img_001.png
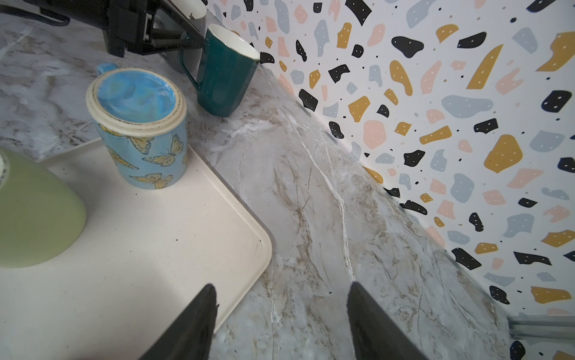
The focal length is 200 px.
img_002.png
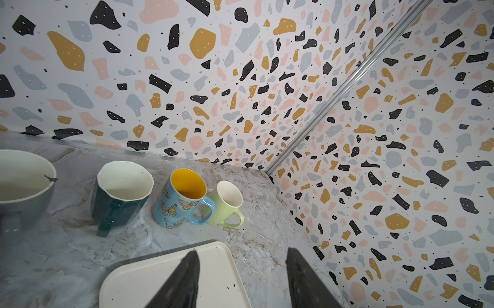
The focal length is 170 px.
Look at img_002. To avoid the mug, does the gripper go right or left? right
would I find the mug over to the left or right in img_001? left
